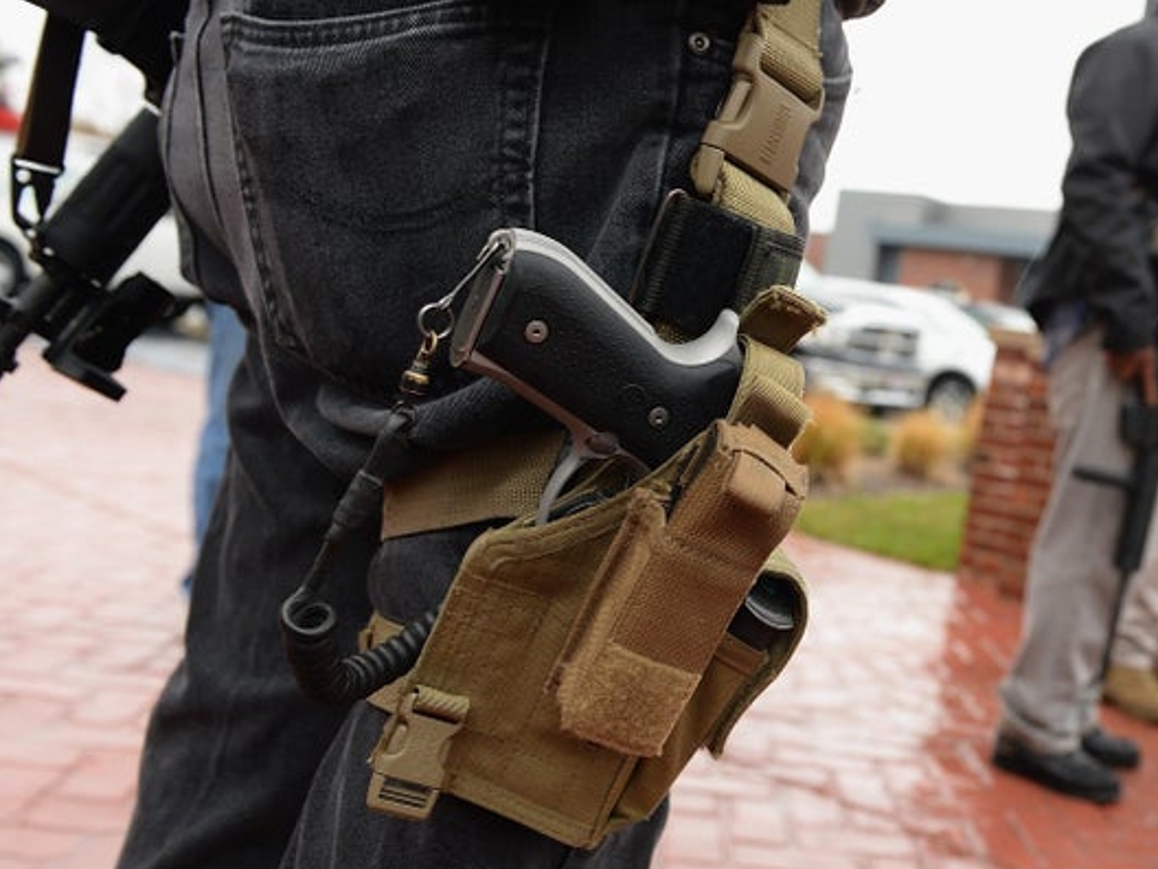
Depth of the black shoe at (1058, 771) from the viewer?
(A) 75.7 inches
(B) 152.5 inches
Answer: (B)
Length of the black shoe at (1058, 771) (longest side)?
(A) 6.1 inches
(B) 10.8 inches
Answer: (B)
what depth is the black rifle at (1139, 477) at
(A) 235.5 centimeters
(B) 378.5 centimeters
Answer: (B)
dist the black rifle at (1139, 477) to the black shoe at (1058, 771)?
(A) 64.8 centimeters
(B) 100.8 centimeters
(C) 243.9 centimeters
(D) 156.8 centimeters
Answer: (A)
